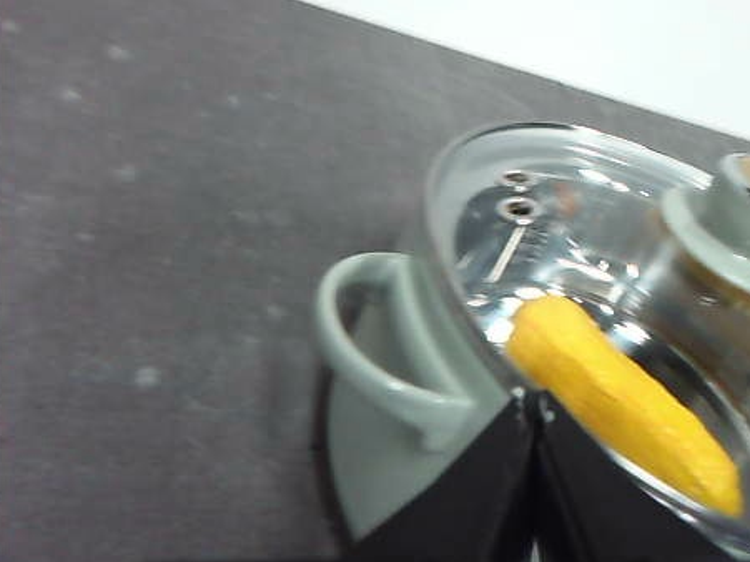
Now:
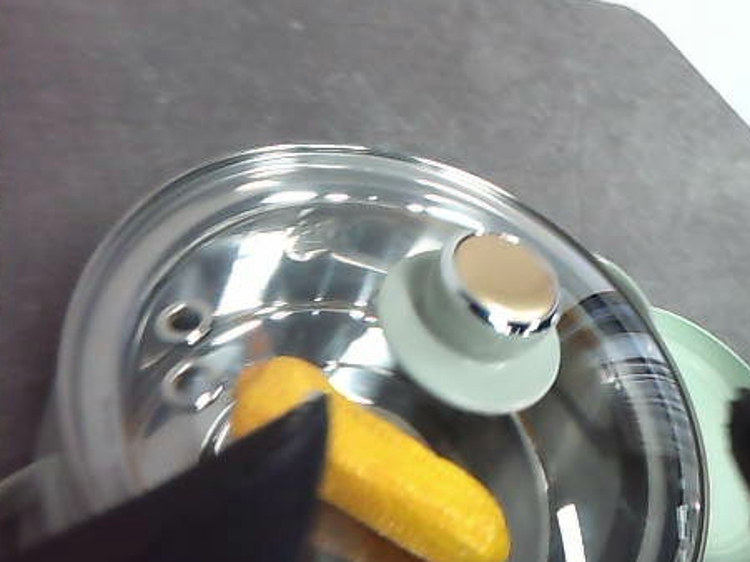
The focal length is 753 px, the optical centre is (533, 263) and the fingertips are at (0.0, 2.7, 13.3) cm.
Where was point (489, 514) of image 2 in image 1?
[721, 461]
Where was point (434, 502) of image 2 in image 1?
[672, 432]
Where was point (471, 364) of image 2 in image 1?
[738, 257]
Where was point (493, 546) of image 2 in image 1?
[725, 493]
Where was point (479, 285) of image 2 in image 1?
out of view
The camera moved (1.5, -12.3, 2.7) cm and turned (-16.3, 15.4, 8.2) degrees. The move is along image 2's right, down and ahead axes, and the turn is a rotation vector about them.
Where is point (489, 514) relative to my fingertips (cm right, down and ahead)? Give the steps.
Same point in image 1: (721, 461)
Lens distortion: small
Corrected for the turn = (721, 461) rotated by (16.3, -15.4, -8.2) degrees = (521, 226)
Disparity in y = 226 - 514 = -288 px
Pixels from centre = 226 - 263 = -37 px
Depth = (focal length * move down - pixels from centre * move ahead) / disparity = (753 * (-12.3) - (-37) * 2.7) / (-288) = (-9261.9 - (-99.9)) / (-288) = -9162 / (-288) = 31.8 cm
Right of the camera = (x - centre x) * depth / focal length = (489 - 533) * 31.8 / 753 = -1.9 cm
Down from the camera = (y - centre y) * depth / focal length = (514 - 263) * 31.8 / 753 = 10.6 cm
Offset = (right, down, depth) - fingertips = (-1.9, 10.6, 31.8) - (0.0, 2.7, 13.3) = (-1.9, 7.9, 18.5) cm
Would closing now pinch that exact spot? no
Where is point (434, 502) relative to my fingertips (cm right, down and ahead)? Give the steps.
Same point in image 1: (672, 432)
Lens distortion: small
Corrected for the turn = (672, 432) rotated by (16.3, -15.4, -8.2) degrees = (473, 207)
Disparity in y = 207 - 502 = -295 px
Pixels from centre = 207 - 263 = -56 px
Depth = (focal length * move down - pixels from centre * move ahead) / disparity = (753 * (-12.3) - (-56) * 2.7) / (-295) = (-9261.9 - (-151.2)) / (-295) = -9110.7 / (-295) = 30.9 cm
Right of the camera = (x - centre x) * depth / focal length = (434 - 533) * 30.9 / 753 = -4.1 cm
Down from the camera = (y - centre y) * depth / focal length = (502 - 263) * 30.9 / 753 = 9.8 cm
Offset = (right, down, depth) - fingertips = (-4.1, 9.8, 30.9) - (0.0, 2.7, 13.3) = (-4.1, 7.1, 17.6) cm
Would closing now pinch that exact spot? no
